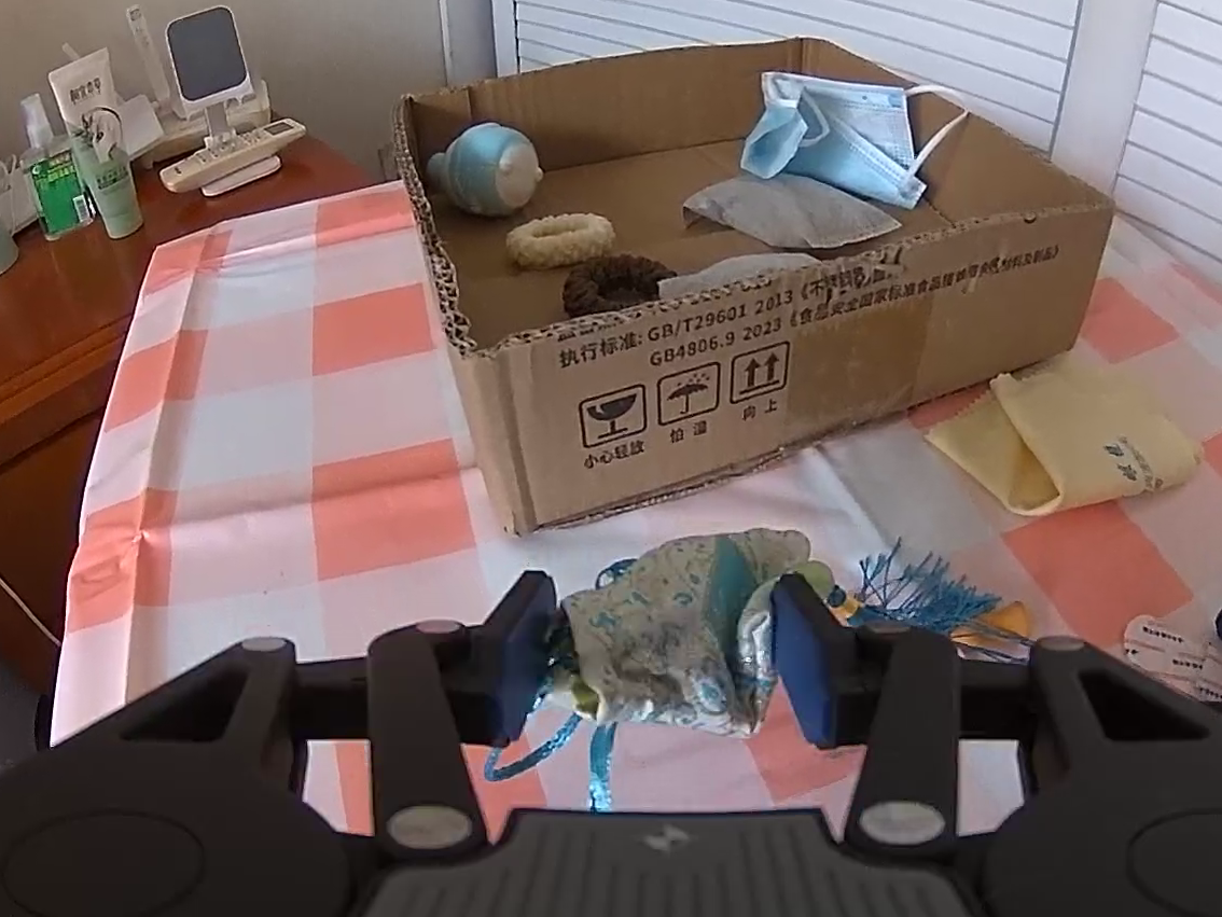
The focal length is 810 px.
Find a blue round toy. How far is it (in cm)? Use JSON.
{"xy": [486, 170], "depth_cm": 36.2}
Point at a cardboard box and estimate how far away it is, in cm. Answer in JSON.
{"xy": [599, 413], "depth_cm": 23.4}
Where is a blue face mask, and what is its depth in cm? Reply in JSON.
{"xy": [845, 136], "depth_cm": 38.4}
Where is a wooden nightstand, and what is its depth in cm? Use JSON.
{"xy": [1, 379], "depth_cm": 40.9}
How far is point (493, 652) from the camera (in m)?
0.104
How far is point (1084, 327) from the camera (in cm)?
34.4
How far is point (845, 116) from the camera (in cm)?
38.6
